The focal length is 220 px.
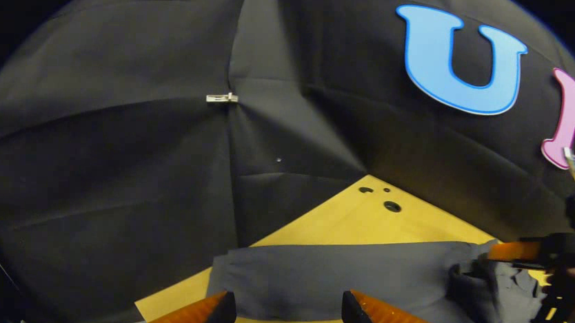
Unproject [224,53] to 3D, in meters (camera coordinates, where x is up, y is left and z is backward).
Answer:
(0.364, 0.178, -0.552)

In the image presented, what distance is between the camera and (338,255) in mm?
358

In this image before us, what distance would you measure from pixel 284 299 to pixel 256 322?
0.058 meters

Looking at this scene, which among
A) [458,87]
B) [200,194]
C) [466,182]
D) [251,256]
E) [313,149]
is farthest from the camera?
[313,149]

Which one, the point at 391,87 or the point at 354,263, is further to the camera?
the point at 391,87

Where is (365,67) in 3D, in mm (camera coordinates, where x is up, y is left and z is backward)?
(300, -206, -530)

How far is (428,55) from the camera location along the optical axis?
1.281ft

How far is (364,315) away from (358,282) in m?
0.247

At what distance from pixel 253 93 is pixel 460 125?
57.3cm

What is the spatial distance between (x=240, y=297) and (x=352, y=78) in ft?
2.083

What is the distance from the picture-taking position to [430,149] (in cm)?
50.9

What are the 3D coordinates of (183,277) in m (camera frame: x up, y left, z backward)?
(-0.474, 0.399, -0.647)

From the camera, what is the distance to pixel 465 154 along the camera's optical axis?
17.21 inches

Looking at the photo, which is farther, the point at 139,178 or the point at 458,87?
the point at 139,178

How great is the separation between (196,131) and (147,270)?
21.95 inches

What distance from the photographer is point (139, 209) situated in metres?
0.533

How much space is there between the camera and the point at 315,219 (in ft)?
1.609

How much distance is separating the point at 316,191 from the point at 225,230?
1.187ft

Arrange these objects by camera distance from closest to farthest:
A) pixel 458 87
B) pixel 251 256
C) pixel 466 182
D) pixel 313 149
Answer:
pixel 251 256 → pixel 458 87 → pixel 466 182 → pixel 313 149

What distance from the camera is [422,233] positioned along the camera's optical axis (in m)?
0.454

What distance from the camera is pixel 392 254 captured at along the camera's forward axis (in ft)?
1.203

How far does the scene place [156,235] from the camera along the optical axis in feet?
1.888
